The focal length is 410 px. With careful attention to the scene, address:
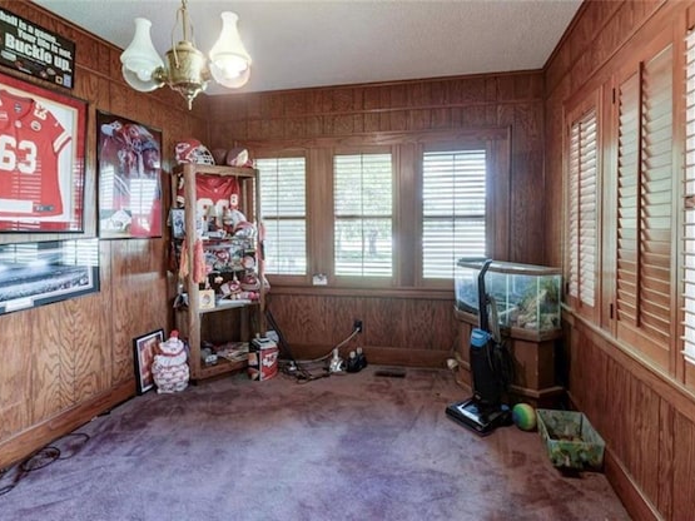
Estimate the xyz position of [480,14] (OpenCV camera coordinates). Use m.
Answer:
(0.87, -1.62, 2.75)

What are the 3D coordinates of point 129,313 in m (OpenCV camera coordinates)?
(-1.78, 0.43, 3.29)

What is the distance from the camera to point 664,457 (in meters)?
1.78

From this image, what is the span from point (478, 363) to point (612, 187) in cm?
138

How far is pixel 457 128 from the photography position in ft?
12.8

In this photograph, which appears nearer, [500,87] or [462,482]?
[462,482]

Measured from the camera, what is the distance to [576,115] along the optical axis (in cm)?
287

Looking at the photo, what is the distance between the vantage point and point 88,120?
2871mm

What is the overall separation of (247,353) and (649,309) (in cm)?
317

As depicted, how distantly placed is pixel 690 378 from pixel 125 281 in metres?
3.50

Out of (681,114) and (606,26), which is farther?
(606,26)

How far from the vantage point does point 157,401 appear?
10.6ft

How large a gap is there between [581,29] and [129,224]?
353 cm

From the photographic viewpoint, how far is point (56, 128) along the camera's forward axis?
103 inches

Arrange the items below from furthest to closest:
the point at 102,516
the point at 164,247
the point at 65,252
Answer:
the point at 164,247
the point at 65,252
the point at 102,516

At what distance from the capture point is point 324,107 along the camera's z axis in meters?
4.12

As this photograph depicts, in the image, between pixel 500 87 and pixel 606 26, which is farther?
pixel 500 87

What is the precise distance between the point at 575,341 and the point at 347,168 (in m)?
2.47

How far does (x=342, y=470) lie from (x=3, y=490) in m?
1.81

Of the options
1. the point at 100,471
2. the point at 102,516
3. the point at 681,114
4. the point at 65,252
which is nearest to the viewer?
the point at 681,114

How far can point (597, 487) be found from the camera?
2.22 meters

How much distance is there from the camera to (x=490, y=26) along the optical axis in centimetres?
293

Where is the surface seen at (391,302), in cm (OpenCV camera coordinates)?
(43, 42, 412)
